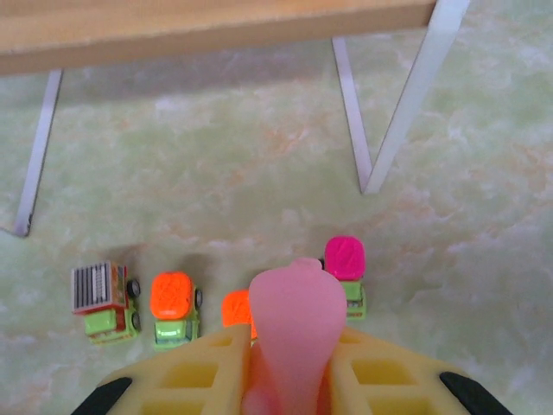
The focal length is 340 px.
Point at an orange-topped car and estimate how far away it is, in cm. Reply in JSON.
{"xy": [175, 300], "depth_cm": 20.9}
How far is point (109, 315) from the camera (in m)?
0.212
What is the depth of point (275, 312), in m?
0.075
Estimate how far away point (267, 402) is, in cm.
7.3
